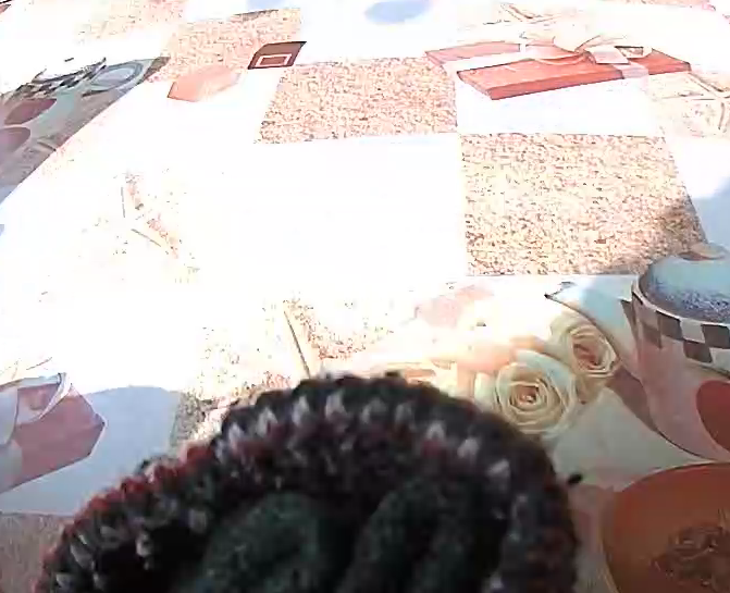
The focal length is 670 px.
> At what distance from the camera does the surface at 339,321 appear? No need to be exact. Tell me briefly.
Estimated at 16 cm.
> Camera distance of the surface at 675,106? No need to be exact. Answer in a sentence.
I'd say 22 cm.
> Does the surface at 67,377 sit beyond the 30 cm mark from the camera? Reply YES or NO.
NO
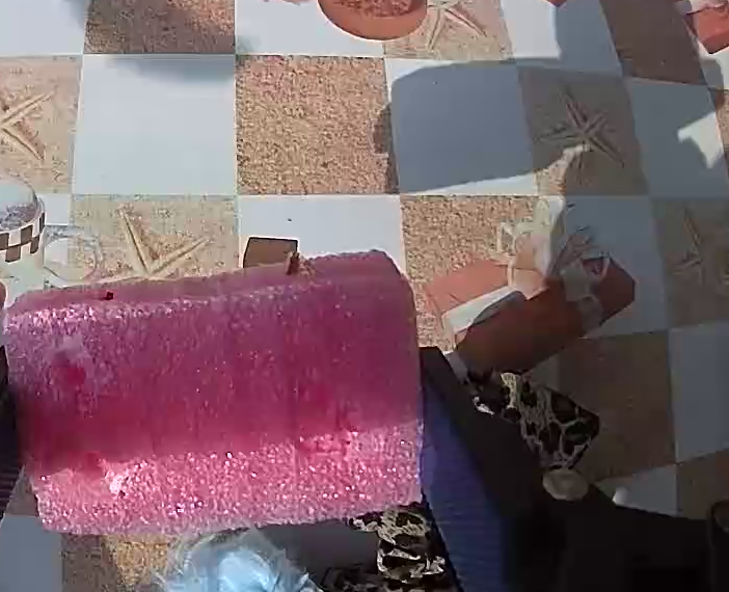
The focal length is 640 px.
> At what distance from the camera does the surface at 481,120 appear? No need to be exact. Tell me briefly.
Estimated at 27 cm.
> Camera distance of the surface at 668,433? No need to be exact. Answer in a sentence.
I'd say 27 cm.
> Does the surface at 0,498 sit beyond the 4.8 cm mark from the camera? Reply YES or NO.
YES
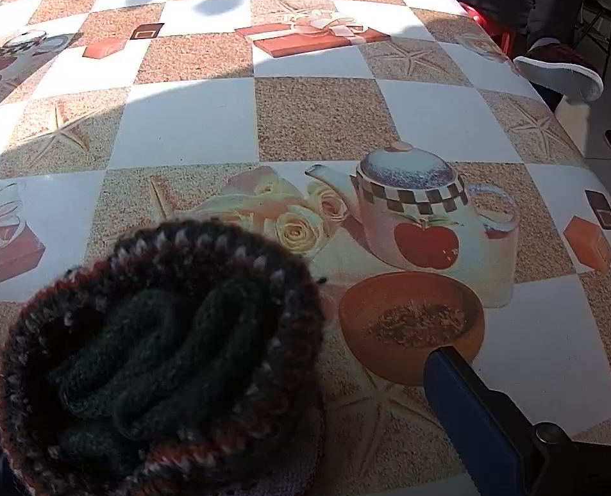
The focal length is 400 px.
> At what distance from the camera does the surface at 456,266 appear? No need to be exact. Tell me briefly.
Estimated at 14 cm.
> Camera distance of the surface at 384,29? No need to be exact. Answer in a sentence.
I'd say 25 cm.
> Does the surface at 531,21 sit beyond the 190 cm mark from the camera? Reply YES or NO.
NO
